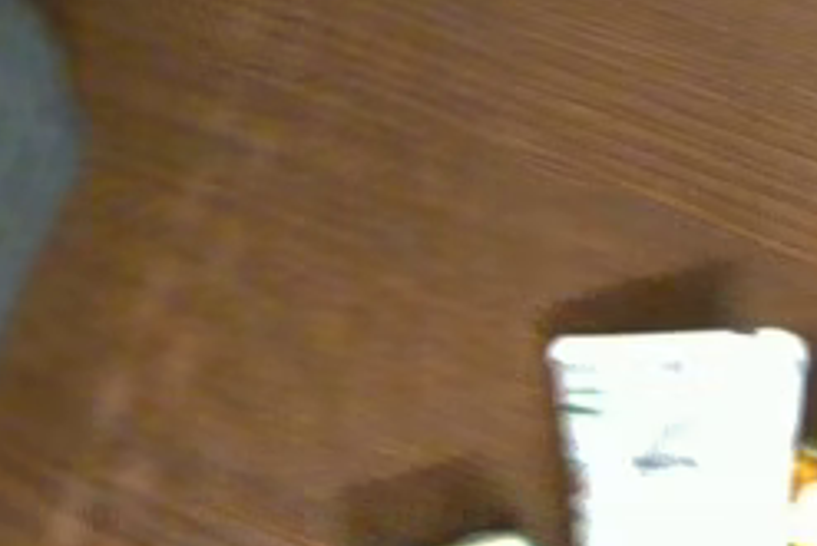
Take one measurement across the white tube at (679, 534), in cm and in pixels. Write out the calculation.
Physical size ~ 6.1 cm
Endpoints: (577, 534), (785, 534)
Apparent size = 785 - 577 = 208 px
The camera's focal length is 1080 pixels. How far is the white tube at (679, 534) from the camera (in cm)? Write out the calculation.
Depth = focal length * physical size / apparent size = 1080 * 6.1 / 208 = 31.7 cm
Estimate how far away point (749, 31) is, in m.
0.40
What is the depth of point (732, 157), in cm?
38.1
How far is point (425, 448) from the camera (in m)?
0.35
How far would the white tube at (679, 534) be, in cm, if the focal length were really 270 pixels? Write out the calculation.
Depth = focal length * physical size / apparent size = 270 * 6.1 / 208 = 7.9 cm
